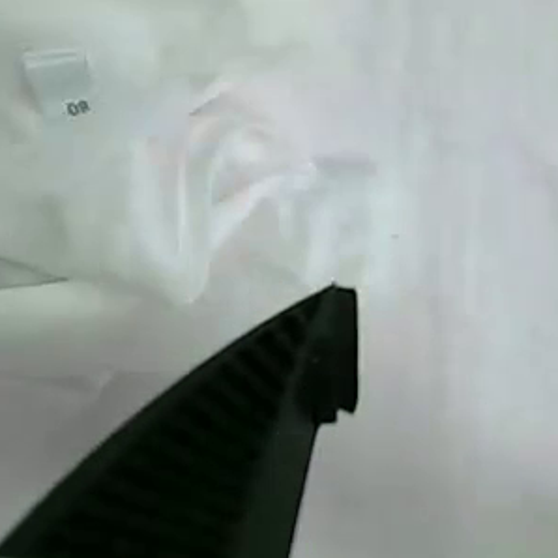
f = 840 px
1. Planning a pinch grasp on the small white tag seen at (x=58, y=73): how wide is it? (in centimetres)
1.3
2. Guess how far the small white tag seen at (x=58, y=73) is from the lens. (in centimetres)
18.8
